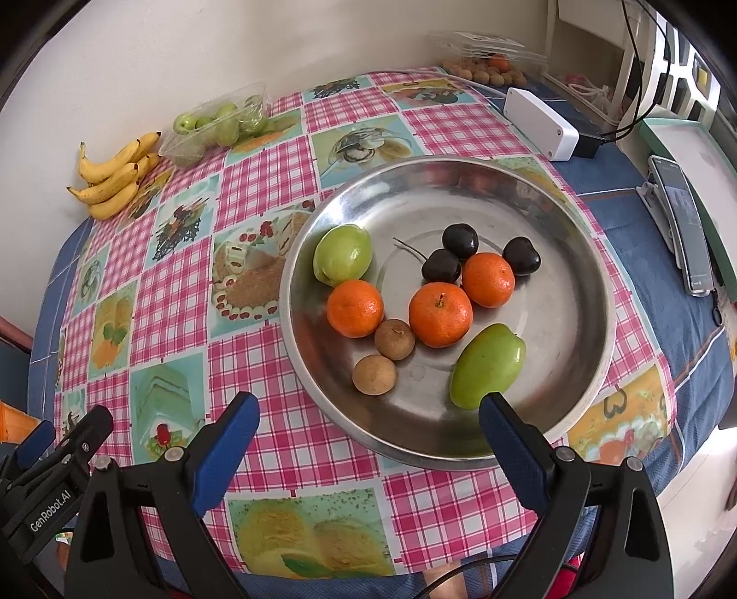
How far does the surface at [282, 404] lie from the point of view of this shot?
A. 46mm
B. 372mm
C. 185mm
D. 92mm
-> C
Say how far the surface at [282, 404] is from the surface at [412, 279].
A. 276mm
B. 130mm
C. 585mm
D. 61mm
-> B
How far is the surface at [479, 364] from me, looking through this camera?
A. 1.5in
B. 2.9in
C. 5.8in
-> C
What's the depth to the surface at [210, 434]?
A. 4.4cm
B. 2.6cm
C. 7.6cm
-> C
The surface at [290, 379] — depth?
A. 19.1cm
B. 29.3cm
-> A
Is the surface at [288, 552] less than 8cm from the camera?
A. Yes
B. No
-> B
